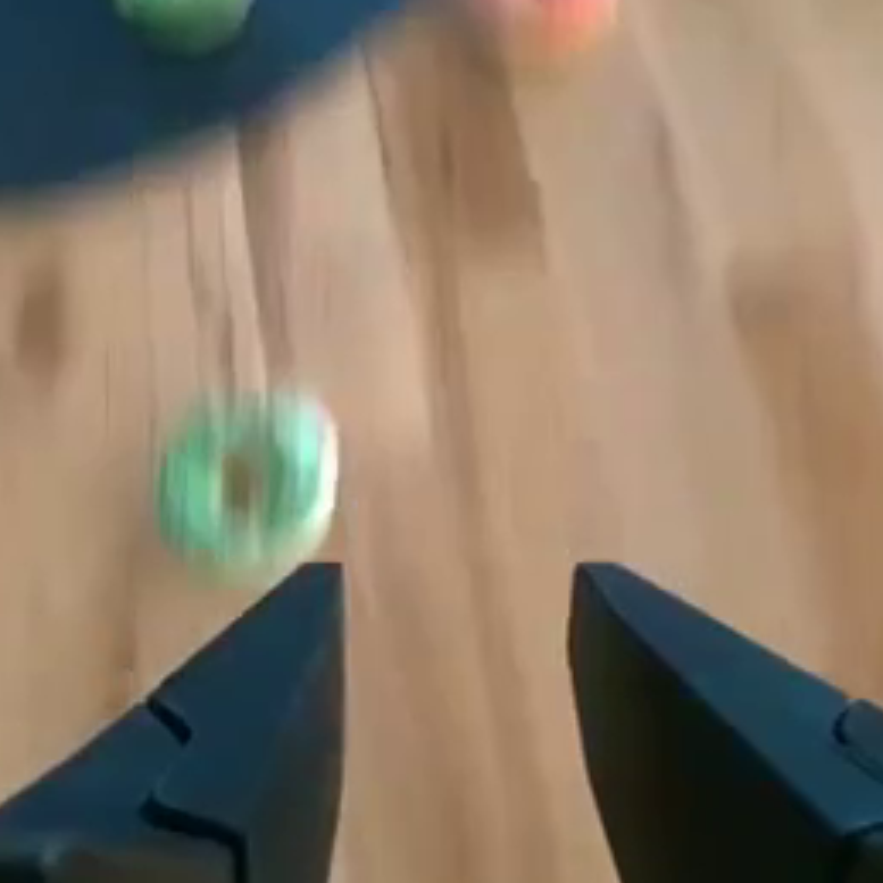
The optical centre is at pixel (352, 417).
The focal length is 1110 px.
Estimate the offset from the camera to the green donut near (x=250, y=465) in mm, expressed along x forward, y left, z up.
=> (290, 31, -12)
